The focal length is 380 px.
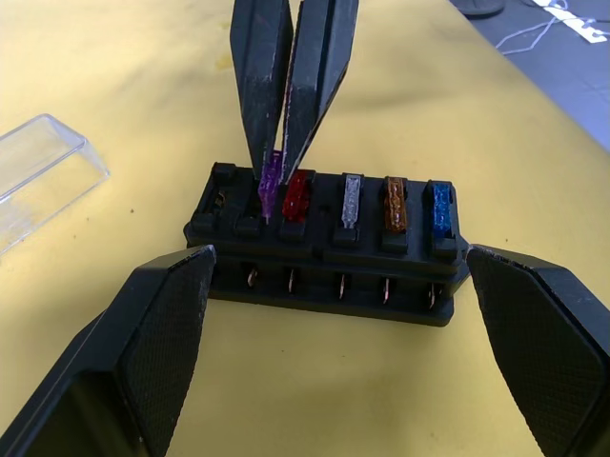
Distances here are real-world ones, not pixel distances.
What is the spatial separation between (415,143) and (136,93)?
0.534 feet

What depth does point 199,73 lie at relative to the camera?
23.2 cm

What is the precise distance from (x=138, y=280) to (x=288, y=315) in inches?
2.95

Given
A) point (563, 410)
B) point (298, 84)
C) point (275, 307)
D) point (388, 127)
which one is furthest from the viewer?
point (388, 127)

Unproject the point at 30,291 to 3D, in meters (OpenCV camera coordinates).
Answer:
(-0.108, 0.026, 0.147)

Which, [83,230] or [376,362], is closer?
[376,362]

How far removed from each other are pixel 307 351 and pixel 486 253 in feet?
0.225

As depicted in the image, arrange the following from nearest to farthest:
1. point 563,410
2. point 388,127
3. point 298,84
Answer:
point 563,410
point 298,84
point 388,127

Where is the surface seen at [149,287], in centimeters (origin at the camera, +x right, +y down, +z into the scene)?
(-2.8, 1.1, 6.9)

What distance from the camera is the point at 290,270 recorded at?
131mm

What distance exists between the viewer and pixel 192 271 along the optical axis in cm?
8.5

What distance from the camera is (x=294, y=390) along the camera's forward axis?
121 mm

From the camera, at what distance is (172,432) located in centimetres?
7.2

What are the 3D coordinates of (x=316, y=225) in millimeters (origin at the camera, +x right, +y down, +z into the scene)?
(4, 0, 126)

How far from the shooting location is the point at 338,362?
4.96 inches

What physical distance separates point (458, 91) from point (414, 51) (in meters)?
0.047

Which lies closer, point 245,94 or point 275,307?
point 245,94

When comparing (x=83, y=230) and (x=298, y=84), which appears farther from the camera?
(x=83, y=230)

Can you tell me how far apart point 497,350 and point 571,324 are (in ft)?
0.089

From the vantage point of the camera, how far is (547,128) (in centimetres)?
19.1

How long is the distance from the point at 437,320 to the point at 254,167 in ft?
0.262

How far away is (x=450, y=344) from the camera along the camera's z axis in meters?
0.128

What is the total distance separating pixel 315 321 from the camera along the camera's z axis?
13.6 cm
